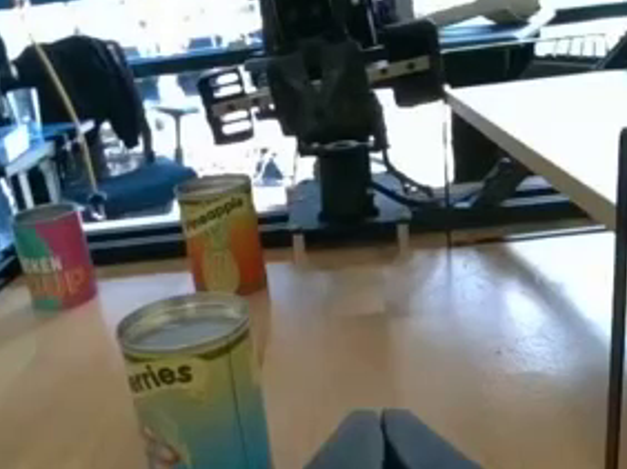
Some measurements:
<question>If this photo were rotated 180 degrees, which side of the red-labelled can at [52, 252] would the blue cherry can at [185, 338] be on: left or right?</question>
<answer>left</answer>
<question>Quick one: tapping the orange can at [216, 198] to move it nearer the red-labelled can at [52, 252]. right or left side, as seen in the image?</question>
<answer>right</answer>
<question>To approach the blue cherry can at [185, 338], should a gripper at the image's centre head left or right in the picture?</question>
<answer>left</answer>
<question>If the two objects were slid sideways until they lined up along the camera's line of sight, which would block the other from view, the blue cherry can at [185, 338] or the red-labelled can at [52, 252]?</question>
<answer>the blue cherry can</answer>
